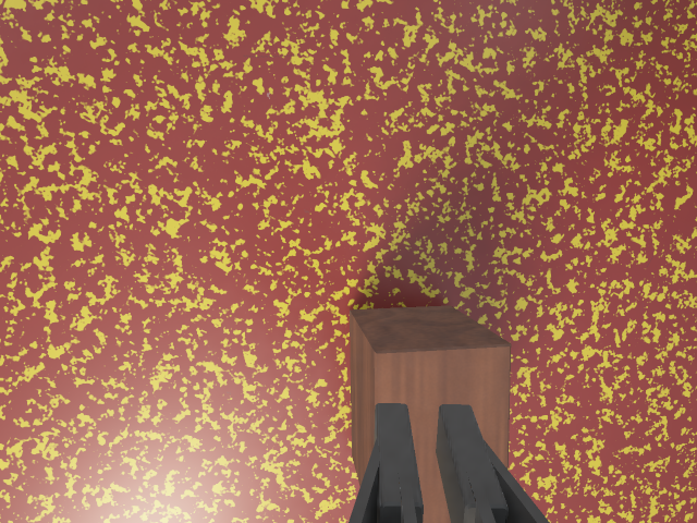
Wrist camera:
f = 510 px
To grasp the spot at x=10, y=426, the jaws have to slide left.
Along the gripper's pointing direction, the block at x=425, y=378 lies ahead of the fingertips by 2.6 centimeters.
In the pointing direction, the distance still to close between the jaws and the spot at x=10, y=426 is 5.5 centimeters.
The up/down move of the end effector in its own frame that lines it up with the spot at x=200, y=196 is 4.3 centimeters up.
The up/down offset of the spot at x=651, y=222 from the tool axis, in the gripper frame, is 2.7 centimeters up.
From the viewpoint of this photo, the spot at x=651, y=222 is 21.8 centimeters away.
